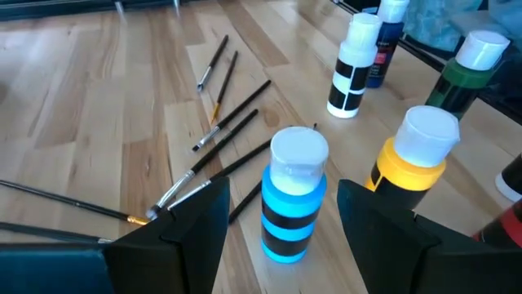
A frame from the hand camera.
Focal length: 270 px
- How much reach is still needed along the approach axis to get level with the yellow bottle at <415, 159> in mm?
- 32 mm
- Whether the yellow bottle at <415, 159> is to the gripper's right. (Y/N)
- Y
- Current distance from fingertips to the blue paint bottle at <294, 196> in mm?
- 21 mm
